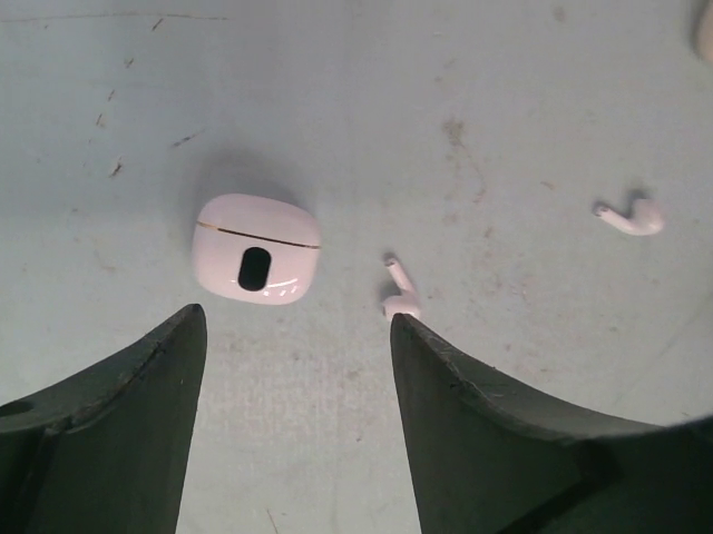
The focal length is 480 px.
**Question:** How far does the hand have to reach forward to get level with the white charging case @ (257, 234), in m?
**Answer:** roughly 0.054 m

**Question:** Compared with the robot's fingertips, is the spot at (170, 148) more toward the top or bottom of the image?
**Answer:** top

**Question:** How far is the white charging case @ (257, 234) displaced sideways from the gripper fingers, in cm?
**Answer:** 1.5 cm left

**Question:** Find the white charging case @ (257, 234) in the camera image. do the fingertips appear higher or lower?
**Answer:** lower

